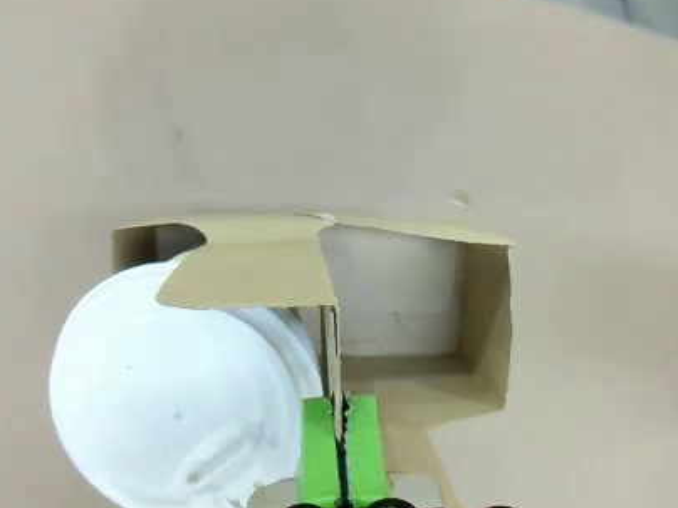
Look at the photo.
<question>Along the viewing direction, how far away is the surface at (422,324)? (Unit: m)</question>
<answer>I'd say 0.507 m.</answer>
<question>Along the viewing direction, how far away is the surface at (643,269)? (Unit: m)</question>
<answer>I'd say 0.541 m.</answer>
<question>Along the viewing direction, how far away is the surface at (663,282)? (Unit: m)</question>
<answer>I'd say 0.544 m.</answer>
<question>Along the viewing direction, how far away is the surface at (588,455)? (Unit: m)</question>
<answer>I'd say 0.535 m.</answer>
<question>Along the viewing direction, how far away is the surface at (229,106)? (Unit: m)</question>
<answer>I'd say 0.489 m.</answer>
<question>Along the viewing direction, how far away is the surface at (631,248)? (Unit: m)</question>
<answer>I'd say 0.539 m.</answer>
